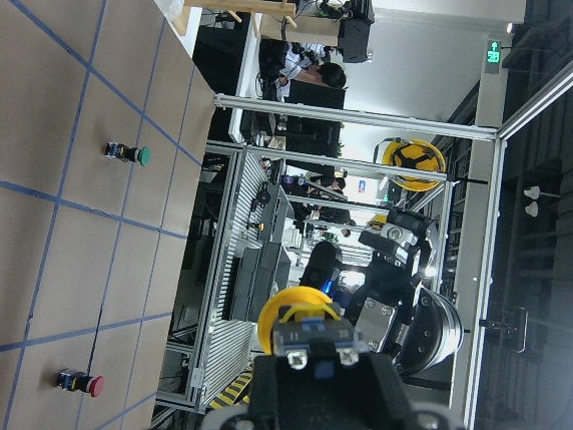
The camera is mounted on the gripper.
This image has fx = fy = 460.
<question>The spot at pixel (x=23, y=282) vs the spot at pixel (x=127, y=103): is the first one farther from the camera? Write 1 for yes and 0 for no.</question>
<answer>0</answer>
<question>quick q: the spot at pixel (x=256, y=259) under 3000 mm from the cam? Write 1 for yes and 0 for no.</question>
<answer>1</answer>
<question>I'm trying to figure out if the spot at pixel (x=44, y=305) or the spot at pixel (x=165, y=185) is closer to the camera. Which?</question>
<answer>the spot at pixel (x=44, y=305)</answer>
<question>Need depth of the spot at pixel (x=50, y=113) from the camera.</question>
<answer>around 731 mm</answer>
